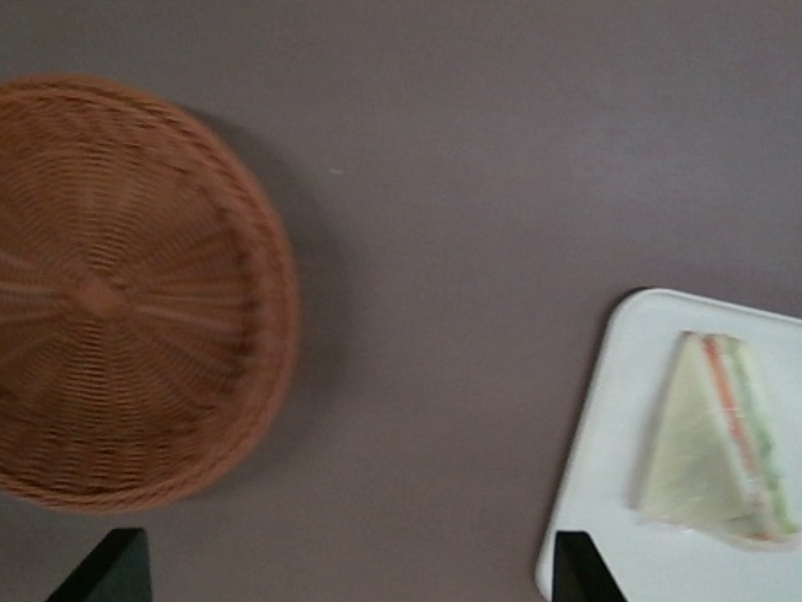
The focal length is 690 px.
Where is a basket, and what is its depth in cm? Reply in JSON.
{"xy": [75, 293], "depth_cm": 48.7}
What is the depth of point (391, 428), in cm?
51.6
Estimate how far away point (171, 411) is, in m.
0.499
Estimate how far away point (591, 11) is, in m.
0.456
